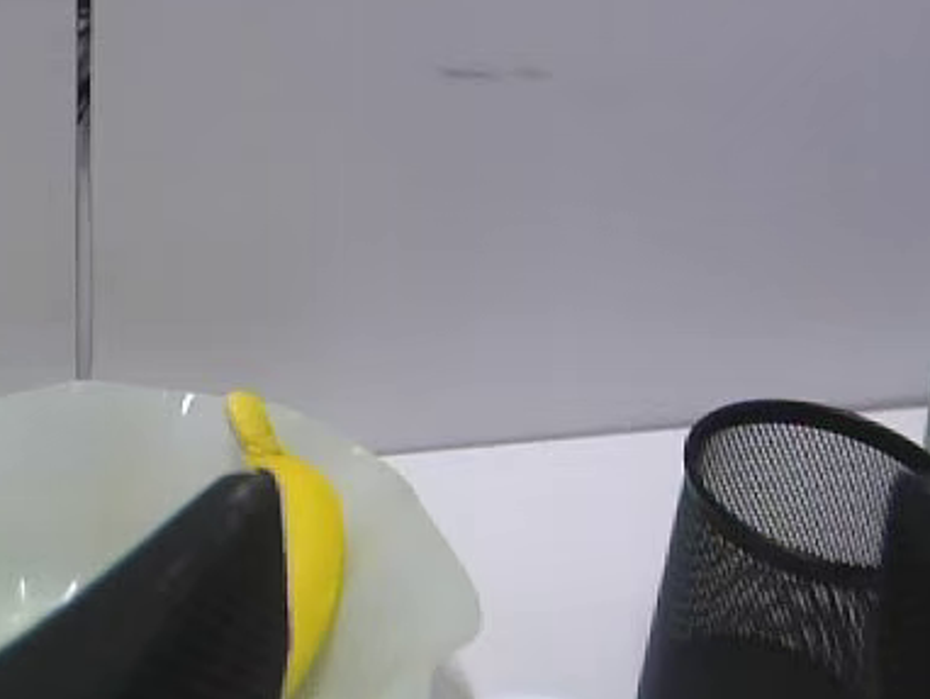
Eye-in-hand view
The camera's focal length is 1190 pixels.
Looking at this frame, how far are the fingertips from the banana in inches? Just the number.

10.6

